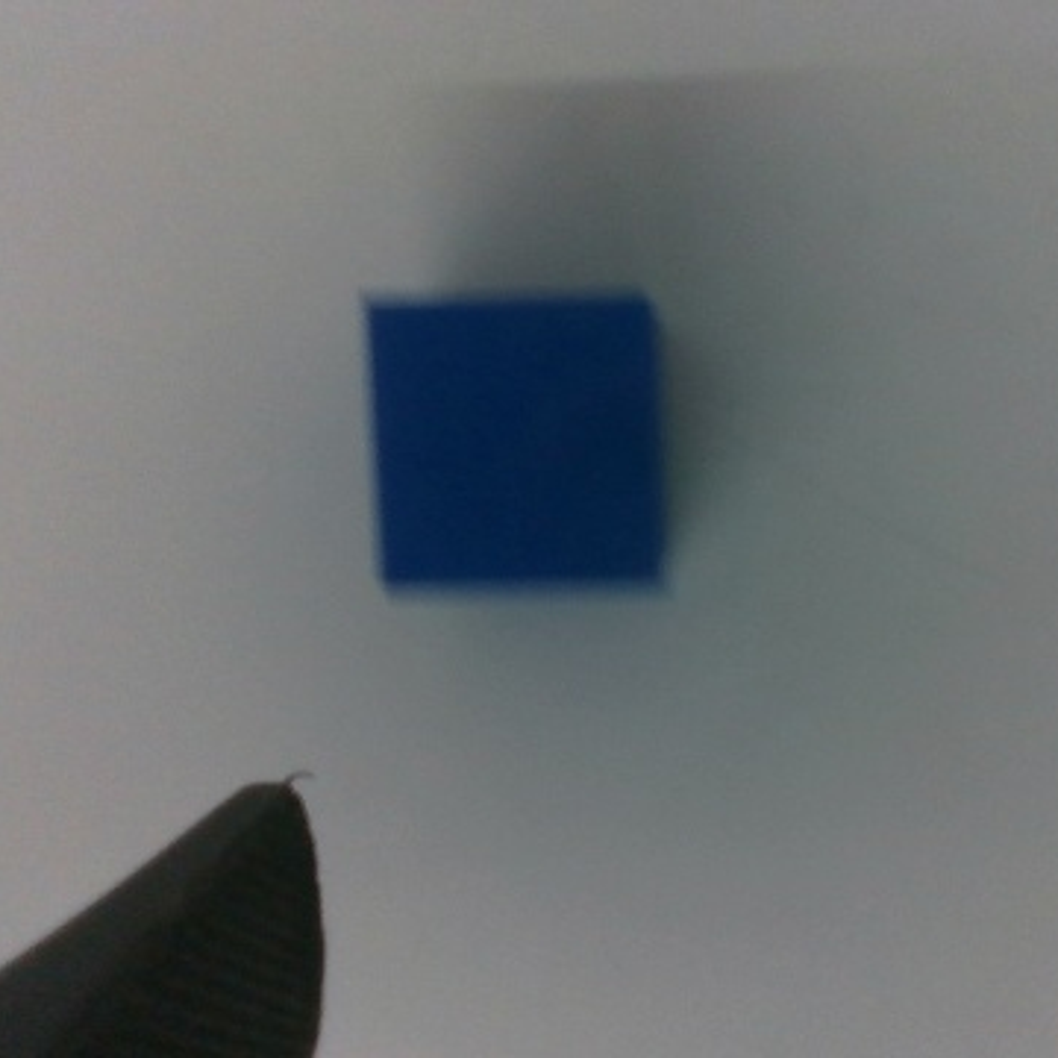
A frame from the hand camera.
Operator: Find the depth of the blue cube. Use cm.
Robot: 22.5 cm
Operator: Quick one: is the blue cube under 10 cm wide? True or false?
Robot: true
